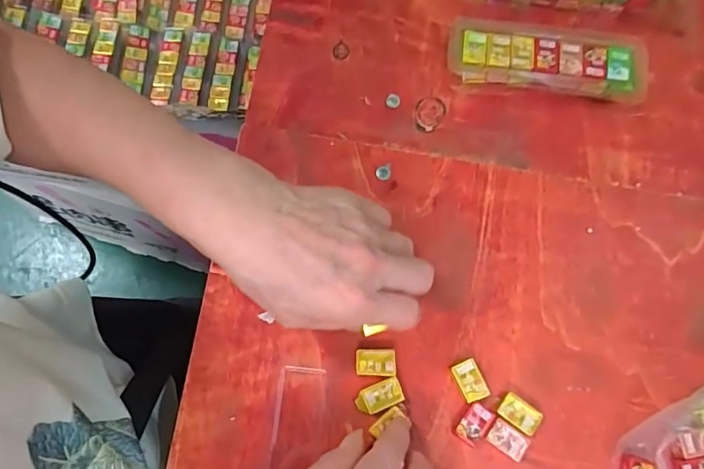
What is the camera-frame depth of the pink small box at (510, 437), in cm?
32.3
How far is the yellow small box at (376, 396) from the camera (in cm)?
32.4
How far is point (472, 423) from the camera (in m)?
0.321
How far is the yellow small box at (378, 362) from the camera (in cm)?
32.9
